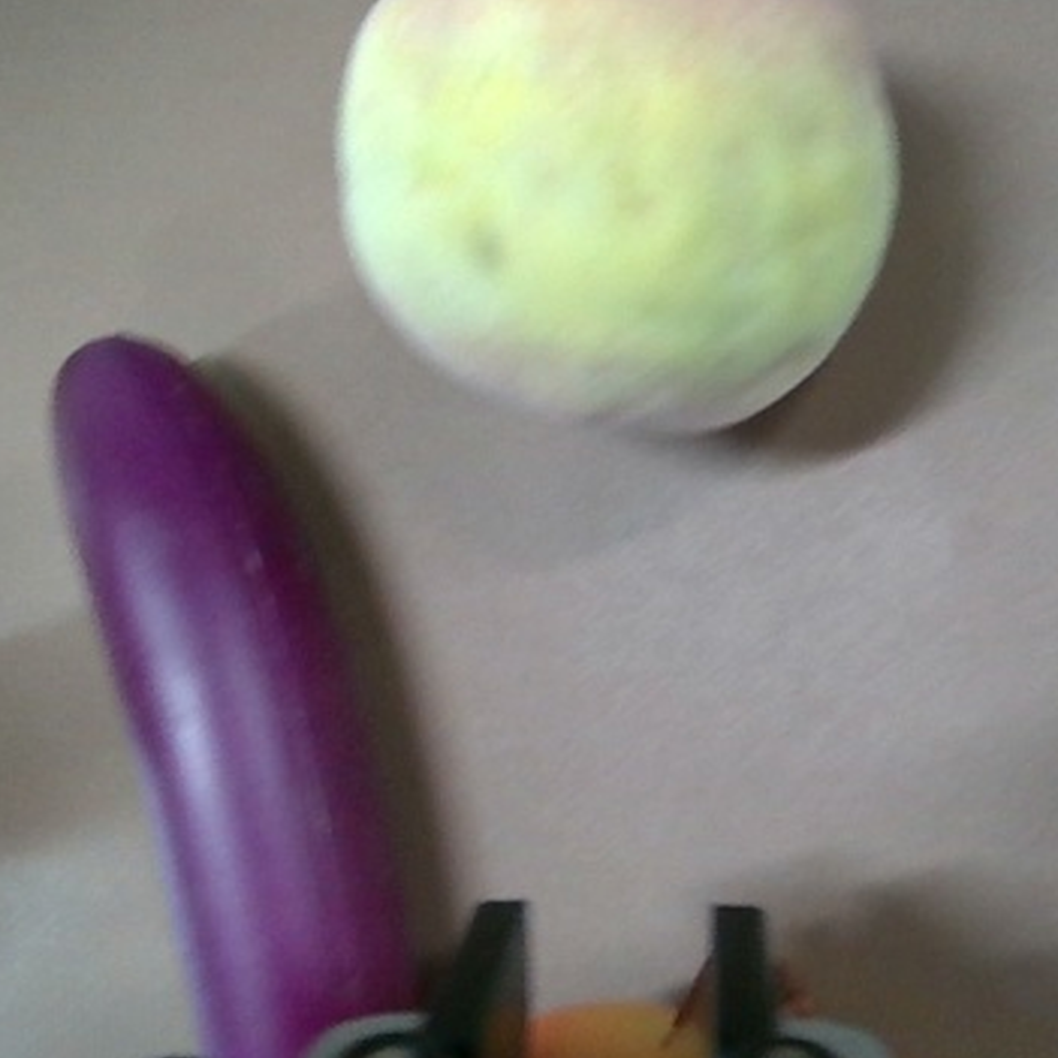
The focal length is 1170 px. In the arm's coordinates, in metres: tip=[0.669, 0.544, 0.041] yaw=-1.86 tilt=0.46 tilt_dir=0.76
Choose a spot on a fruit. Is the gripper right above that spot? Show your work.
Fruit: at (616, 131)
Where the gripper would land: (624, 974)
Offset right in the image ≈ 0.015 m
Offset up in the image ≈ 0.108 m
Image right, in the arm's axes = (cos(yaw), sin(yaw)) = (cos(-1.86), sin(-1.86)) = (-0.285, -0.958)
Image up, in the arm's axes = (-sin(yaw), cos(yaw)) = (0.958, -0.285)
Move = offset right × image right + offset up × image up = 0.015 × (-0.285, -0.958) + 0.108 × (0.958, -0.285) = (0.099, -0.045) m
Target = tip + move = (0.669, 0.544) + (0.099, -0.045) = (0.768, 0.499) m
Length of the move = √(0.099² + (-0.045)²) = 0.109 m
Lined up (within 0.02 m)? 0.109 ≥ 0.02, so no
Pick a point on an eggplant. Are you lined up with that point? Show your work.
Eggplant: at (227, 652)
Where the gripper would land: (624, 974)
Offset right in the image ≈ -0.080 m
Offset up in the image ≈ 0.047 m
Image right, in the arm's axes = (cos(yaw), sin(yaw)) = (cos(-1.86), sin(-1.86)) = (-0.285, -0.958)
Image up, in the arm's axes = (-sin(yaw), cos(yaw)) = (0.958, -0.285)
Move = offset right × image right + offset up × image up = -0.080 × (-0.285, -0.958) + 0.047 × (0.958, -0.285) = (0.068, 0.063) m
Target = tip + move = (0.669, 0.544) + (0.068, 0.063) = (0.737, 0.607) m
Length of the move = √(0.068² + 0.063²) = 0.093 m
Lined up (within 0.02 m)? 0.093 ≥ 0.02, so no
